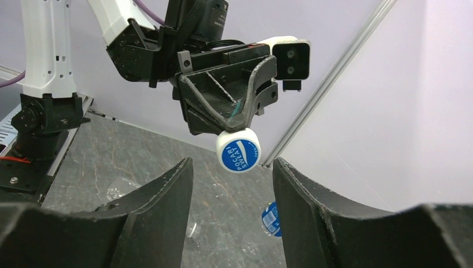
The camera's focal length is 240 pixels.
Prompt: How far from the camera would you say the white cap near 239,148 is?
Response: About 15.7 centimetres from the camera.

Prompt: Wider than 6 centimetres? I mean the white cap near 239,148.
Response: no

